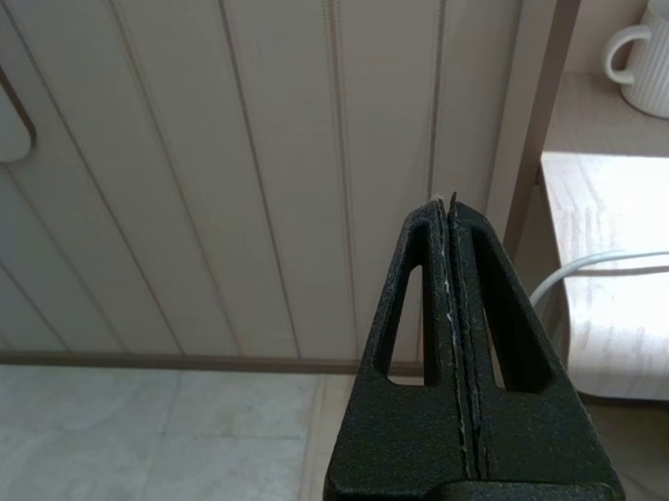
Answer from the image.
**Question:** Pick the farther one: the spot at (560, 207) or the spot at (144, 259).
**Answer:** the spot at (144, 259)

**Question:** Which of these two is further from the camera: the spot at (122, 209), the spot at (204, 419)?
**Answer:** the spot at (204, 419)

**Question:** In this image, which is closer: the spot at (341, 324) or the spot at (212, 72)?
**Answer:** the spot at (212, 72)

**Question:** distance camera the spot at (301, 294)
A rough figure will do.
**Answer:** 1.10 meters

